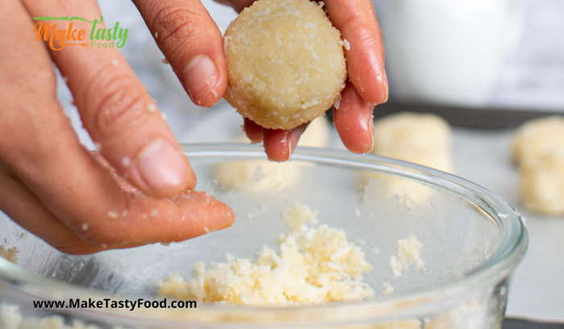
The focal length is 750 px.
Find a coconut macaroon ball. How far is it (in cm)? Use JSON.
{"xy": [415, 139], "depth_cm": 34.4}
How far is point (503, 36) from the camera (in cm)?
42.3
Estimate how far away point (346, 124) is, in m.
0.186
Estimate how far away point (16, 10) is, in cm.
14.2
